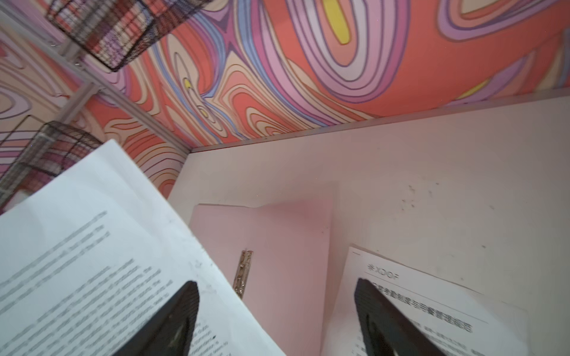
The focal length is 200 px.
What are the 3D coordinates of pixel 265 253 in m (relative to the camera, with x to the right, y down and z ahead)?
(-0.019, 0.161, 0.454)

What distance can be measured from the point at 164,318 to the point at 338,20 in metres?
0.443

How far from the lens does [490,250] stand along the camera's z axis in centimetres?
27.7

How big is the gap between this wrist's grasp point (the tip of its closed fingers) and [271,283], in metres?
0.356

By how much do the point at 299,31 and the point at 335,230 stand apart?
0.371m

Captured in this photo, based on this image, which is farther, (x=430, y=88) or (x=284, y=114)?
(x=284, y=114)

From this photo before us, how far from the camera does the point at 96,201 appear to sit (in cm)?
14.6

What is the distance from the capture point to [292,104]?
1.768 ft

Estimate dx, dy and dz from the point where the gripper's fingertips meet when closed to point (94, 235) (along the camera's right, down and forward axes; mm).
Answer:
(-128, -11, 50)

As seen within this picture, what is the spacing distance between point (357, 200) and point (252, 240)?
25.8 cm

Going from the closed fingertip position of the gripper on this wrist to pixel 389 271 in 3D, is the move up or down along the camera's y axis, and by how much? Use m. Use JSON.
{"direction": "down", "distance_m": 0.092}

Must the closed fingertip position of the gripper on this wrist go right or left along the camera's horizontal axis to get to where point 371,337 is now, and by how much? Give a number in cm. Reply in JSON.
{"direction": "right", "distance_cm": 4.1}

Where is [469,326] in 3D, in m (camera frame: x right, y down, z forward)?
(0.250, 0.178, 0.255)

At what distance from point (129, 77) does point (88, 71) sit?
0.124 metres

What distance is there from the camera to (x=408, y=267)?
31.2 cm

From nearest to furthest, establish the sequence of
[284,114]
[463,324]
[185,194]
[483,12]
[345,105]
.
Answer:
[463,324] < [483,12] < [345,105] < [284,114] < [185,194]

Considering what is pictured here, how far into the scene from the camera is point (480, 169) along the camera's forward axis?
12.80 inches

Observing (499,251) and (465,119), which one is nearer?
(499,251)

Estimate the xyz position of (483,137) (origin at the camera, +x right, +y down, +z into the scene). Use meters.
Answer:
(0.361, -0.065, 0.344)

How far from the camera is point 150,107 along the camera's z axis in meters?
0.749

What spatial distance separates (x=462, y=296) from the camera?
0.885 ft

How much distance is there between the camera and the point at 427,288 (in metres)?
0.291

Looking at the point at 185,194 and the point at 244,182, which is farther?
the point at 185,194

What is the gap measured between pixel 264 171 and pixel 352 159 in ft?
0.803

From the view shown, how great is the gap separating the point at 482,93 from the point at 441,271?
0.325m

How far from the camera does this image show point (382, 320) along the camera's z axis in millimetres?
72

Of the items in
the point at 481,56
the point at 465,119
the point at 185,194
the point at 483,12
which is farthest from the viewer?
the point at 185,194
